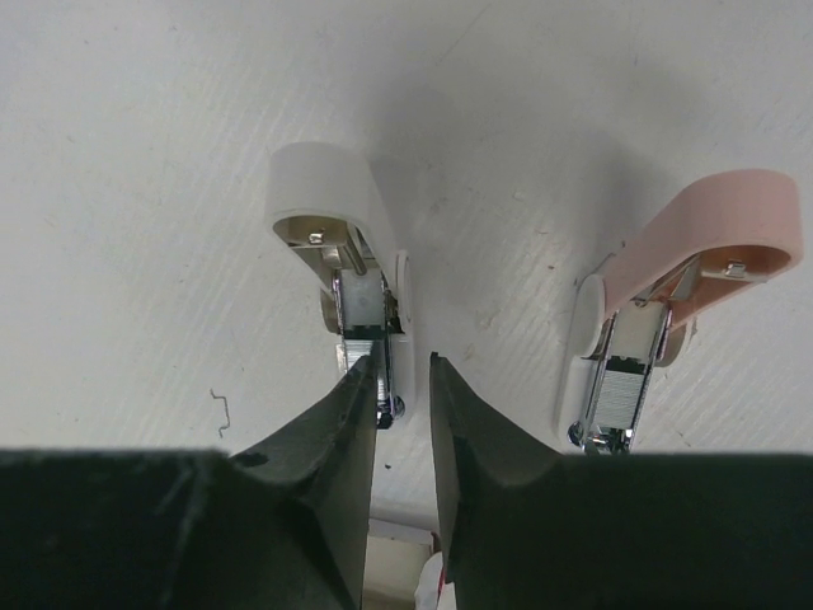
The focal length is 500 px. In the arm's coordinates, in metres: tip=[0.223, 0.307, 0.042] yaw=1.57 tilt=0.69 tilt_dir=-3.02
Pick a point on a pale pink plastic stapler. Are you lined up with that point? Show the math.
Pale pink plastic stapler: at (727, 235)
Spot straight below the gripper: (409, 350)
Gap right in the picture ≈ 0.066 m
Gap up in the picture ≈ 0.042 m
Picture right, in the arm's axes = (cos(yaw), sin(yaw)) = (cos(1.57), sin(1.57)) = (0.001, 1.000)
Picture up, in the arm's axes = (-sin(yaw), cos(yaw)) = (-1.000, 0.001)
Move = gap right * picture right + gap up * picture up = 0.066 * (0.001, 1.000) + 0.042 * (-1.000, 0.001) = (-0.042, 0.066) m
Target = tip + move = (0.223, 0.307) + (-0.042, 0.066) = (0.181, 0.373) m
Distance to move = sqrt((-0.042)^2 + 0.066^2) = 0.078 m
Lined up (within 0.02 m)? 0.078 >= 0.02, so no
